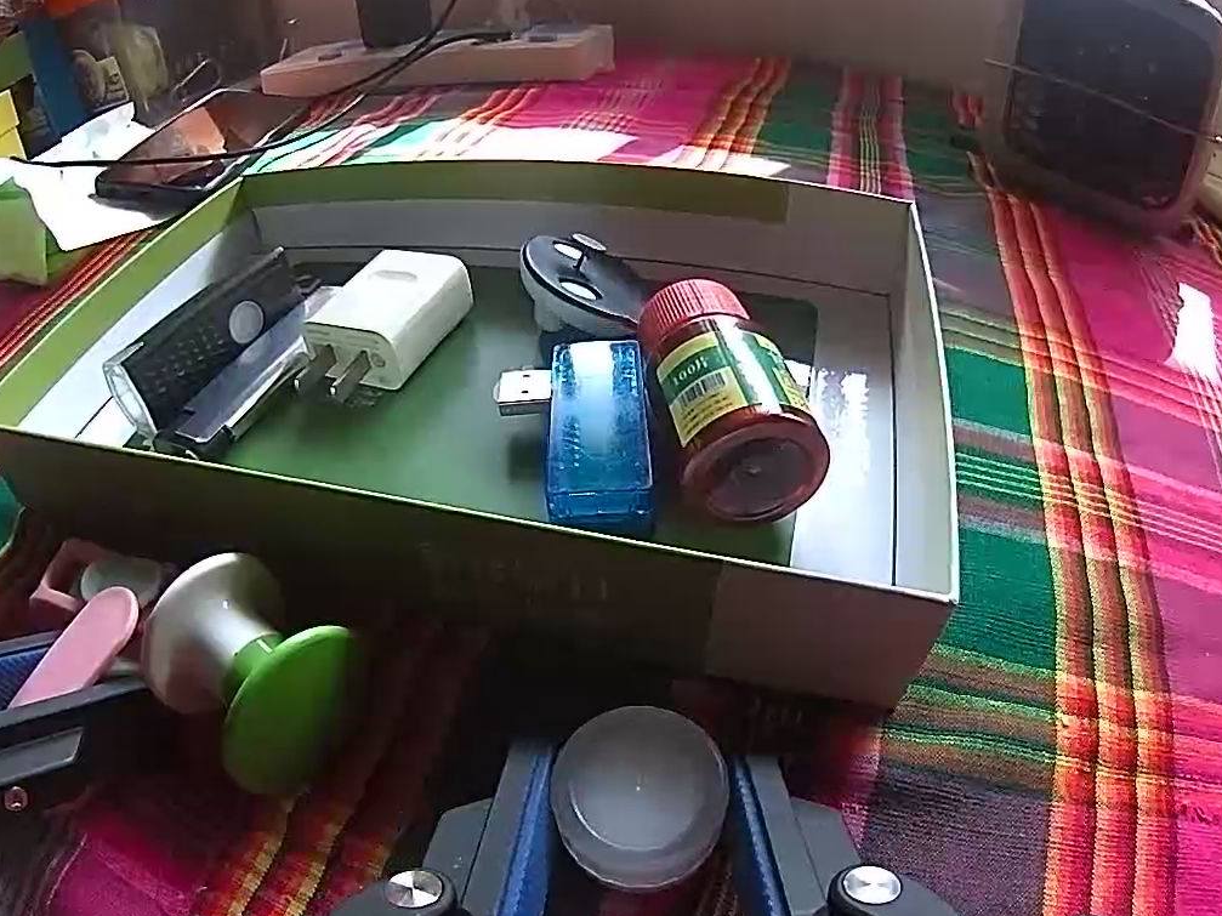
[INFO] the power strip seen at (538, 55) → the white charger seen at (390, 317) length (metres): 0.32
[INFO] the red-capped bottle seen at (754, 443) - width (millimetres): 26
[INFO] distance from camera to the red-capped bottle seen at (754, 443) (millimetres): 140
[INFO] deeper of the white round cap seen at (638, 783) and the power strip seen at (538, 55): power strip
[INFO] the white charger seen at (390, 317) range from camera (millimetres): 182
